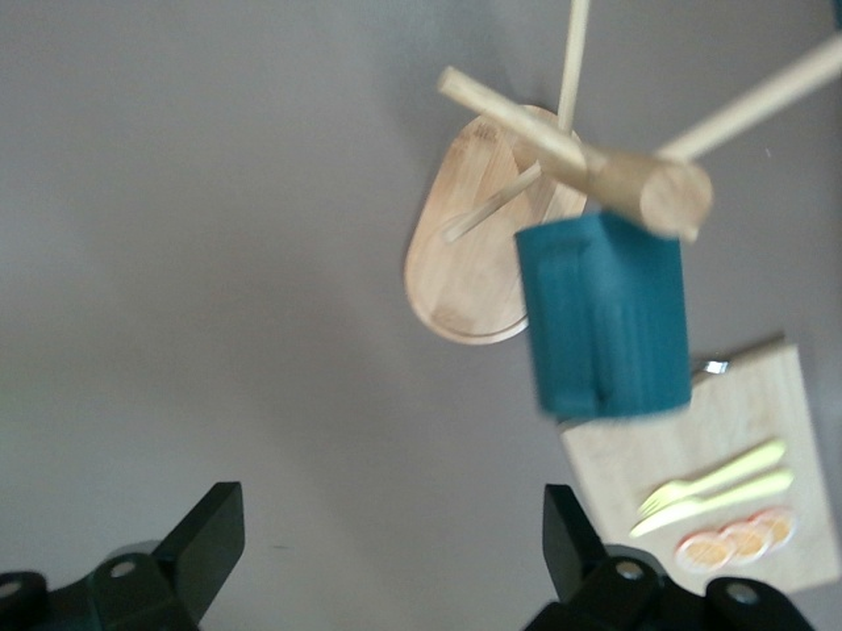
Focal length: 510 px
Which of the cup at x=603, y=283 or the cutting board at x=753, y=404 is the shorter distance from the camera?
cup
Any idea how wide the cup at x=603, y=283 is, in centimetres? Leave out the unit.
7.0
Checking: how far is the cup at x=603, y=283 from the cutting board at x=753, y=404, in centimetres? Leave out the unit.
40.0
